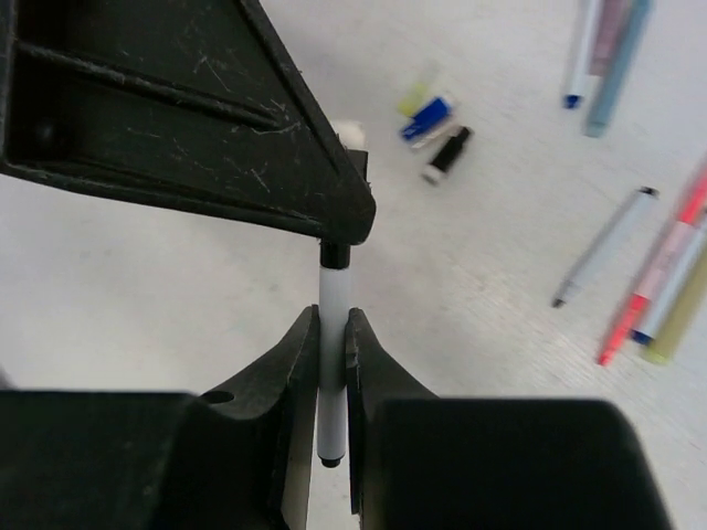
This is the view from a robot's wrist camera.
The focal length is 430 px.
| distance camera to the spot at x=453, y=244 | 27.8 centimeters |
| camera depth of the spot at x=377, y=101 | 30.0 centimeters |
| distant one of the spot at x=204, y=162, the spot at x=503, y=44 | The spot at x=503, y=44 |
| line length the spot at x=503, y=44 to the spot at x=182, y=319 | 29.3 centimeters |
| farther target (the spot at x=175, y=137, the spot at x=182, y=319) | The spot at x=182, y=319 |
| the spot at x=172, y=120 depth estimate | 9.2 centimeters |
